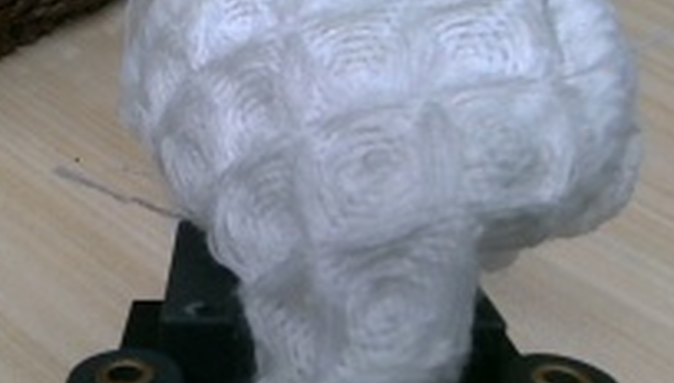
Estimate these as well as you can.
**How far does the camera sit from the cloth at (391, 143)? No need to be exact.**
3 in.

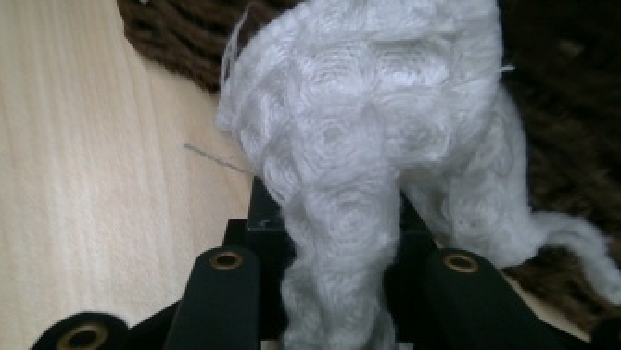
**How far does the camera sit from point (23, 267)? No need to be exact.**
4 in.

